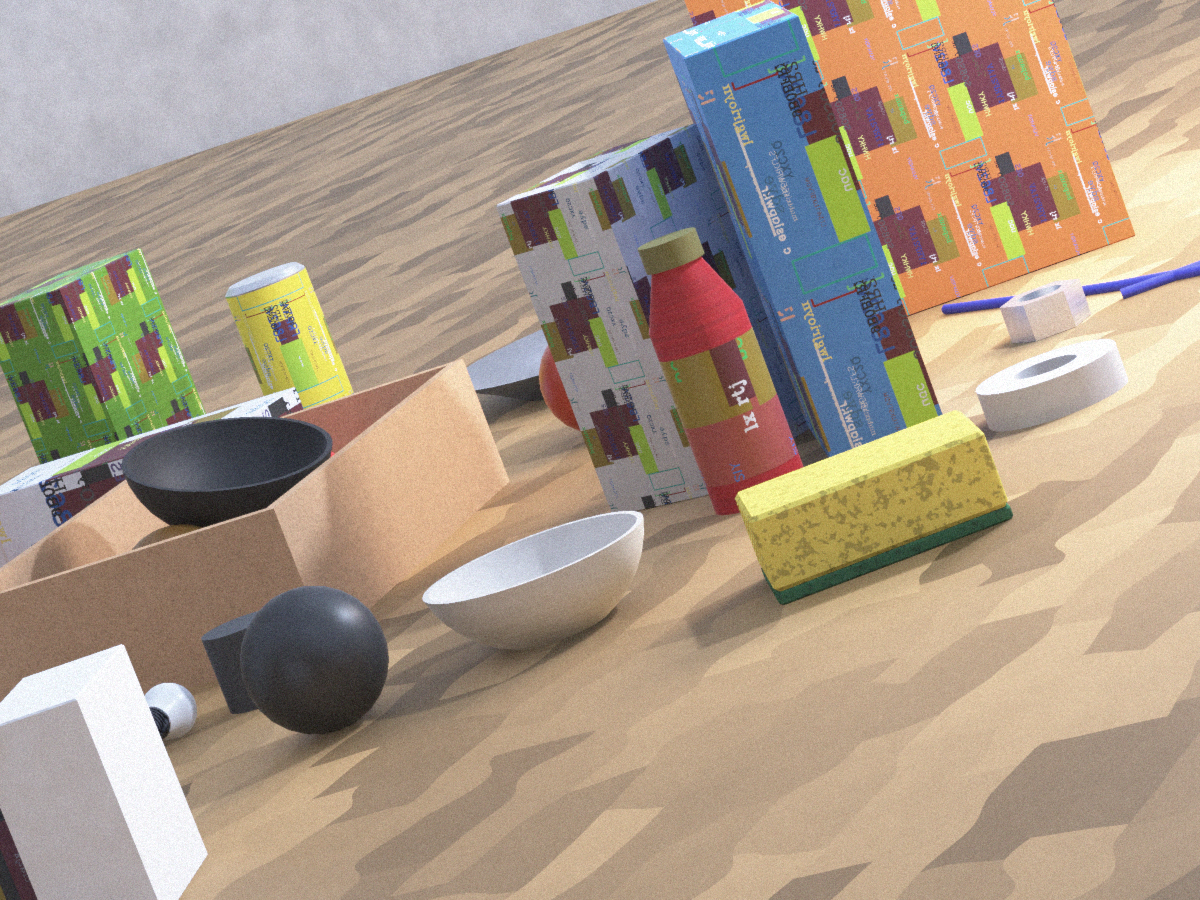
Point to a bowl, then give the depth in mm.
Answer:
[223,467], 2227 mm

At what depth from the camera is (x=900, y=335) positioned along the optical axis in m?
2.007

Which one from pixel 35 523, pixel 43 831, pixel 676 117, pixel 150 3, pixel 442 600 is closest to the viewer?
pixel 43 831

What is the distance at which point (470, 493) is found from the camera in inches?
88.94

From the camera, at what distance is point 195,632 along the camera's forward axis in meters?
2.058

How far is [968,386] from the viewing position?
6.848 ft

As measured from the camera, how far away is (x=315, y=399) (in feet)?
8.335

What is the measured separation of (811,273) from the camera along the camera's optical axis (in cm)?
200.0

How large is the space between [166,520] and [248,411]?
300mm

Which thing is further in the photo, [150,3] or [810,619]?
[150,3]

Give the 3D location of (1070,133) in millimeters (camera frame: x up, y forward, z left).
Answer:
(181, 2336, -269)

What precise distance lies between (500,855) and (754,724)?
0.388 ft

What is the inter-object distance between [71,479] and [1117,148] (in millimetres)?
734

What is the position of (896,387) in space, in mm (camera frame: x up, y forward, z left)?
(31, 2011, -146)

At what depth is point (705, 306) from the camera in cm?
197.0

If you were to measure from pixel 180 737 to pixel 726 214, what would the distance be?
40.2 cm

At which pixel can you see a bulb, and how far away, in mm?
(172, 709), 1939 mm

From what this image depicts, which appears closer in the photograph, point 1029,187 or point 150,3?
point 1029,187

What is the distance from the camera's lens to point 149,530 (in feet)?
7.617
